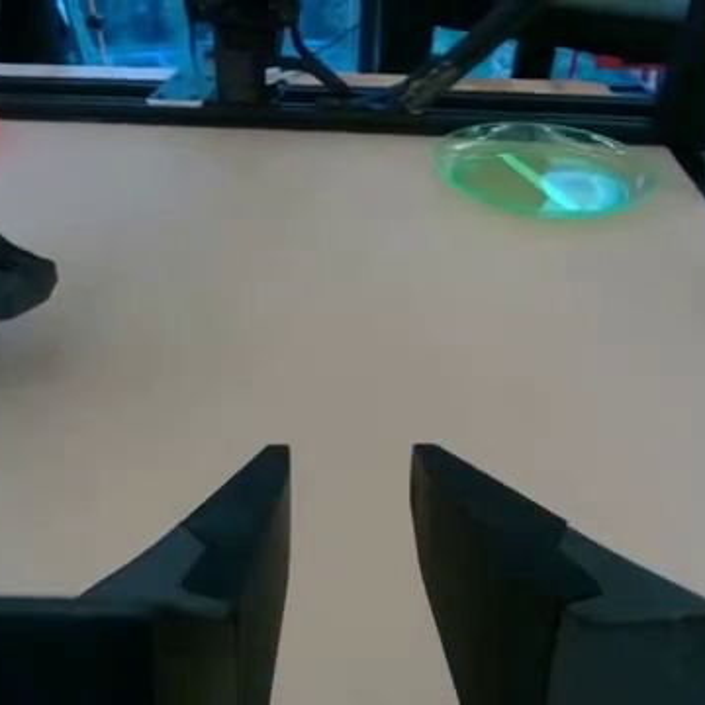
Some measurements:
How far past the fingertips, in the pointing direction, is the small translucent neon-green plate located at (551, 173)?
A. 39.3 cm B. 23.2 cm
A. 39.3 cm
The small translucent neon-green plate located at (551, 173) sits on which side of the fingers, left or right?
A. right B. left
A. right
